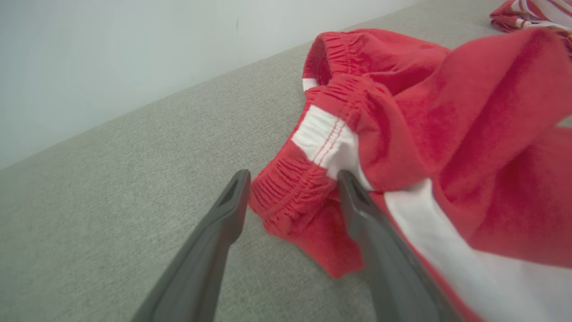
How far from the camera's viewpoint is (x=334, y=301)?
0.384ft

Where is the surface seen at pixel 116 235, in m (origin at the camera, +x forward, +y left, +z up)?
(0.149, 0.120, -0.046)

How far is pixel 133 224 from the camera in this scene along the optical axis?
0.502 feet

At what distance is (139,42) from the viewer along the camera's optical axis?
0.36 m

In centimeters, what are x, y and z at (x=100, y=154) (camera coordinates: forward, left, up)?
(20.8, 18.4, 1.5)

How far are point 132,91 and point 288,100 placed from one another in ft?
1.14

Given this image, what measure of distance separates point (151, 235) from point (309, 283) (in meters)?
0.11

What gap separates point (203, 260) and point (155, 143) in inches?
7.12

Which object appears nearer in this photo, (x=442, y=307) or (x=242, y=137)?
(x=442, y=307)

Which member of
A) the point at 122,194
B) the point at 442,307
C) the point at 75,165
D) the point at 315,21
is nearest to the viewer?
the point at 442,307

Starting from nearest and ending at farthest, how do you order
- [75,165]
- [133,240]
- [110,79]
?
[133,240]
[75,165]
[110,79]

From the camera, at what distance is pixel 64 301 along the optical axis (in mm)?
125

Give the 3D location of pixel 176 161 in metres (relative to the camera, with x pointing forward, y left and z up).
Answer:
(0.187, 0.096, 0.008)

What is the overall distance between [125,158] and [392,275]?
229mm

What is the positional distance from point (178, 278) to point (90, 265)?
0.13 meters

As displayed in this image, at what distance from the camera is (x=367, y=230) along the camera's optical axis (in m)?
0.08

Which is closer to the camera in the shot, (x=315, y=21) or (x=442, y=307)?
(x=442, y=307)

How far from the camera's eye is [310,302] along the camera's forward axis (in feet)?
0.39

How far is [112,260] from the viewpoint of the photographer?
0.455 ft

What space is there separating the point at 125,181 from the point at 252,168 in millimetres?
110

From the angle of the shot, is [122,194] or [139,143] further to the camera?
[139,143]

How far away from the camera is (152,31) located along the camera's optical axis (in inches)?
14.02

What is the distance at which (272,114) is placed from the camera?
214 millimetres
